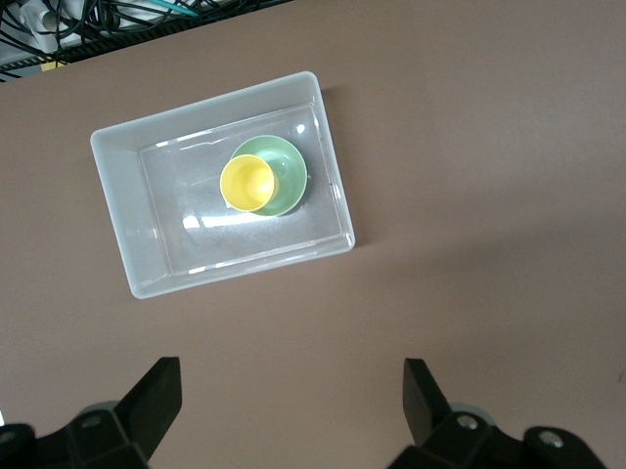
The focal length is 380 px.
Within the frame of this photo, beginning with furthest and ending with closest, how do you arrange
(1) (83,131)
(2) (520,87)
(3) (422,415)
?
(1) (83,131), (2) (520,87), (3) (422,415)

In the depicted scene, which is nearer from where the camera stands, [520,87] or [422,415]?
[422,415]

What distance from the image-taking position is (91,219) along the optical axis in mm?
627

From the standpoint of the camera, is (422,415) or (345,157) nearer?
(422,415)

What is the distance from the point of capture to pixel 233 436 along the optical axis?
641 mm

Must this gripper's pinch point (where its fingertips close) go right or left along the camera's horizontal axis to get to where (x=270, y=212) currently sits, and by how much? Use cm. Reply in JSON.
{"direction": "left", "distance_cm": 5.9}

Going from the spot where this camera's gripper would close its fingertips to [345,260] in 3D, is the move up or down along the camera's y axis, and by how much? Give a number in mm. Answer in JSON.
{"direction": "up", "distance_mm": 28}

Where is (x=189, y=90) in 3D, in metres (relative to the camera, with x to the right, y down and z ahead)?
(-0.202, -0.237, 0.601)

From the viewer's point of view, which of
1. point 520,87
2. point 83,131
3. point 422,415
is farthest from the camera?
point 83,131

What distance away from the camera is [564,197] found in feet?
1.88

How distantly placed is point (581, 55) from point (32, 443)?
729 millimetres

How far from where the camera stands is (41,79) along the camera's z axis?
0.62m

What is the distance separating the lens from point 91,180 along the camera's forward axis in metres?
0.62

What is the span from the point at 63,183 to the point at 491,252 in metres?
0.70

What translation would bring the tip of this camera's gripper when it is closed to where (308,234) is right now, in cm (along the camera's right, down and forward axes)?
(-0.2, -6.8, 44.2)

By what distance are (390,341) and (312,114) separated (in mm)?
380

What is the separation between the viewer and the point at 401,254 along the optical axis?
0.60m

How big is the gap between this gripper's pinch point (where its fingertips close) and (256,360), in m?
0.49

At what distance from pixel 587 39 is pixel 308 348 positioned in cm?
63.0

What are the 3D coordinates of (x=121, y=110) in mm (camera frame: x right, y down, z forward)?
(-315, -208, 611)

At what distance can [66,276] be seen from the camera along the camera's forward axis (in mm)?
637

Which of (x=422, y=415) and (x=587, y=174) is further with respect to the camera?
(x=587, y=174)

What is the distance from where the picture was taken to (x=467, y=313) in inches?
23.50

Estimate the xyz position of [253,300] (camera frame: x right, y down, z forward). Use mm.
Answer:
(-102, 101, 620)

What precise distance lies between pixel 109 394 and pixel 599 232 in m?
0.84

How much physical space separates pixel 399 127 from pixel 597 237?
0.35 m

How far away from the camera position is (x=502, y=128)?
571 mm
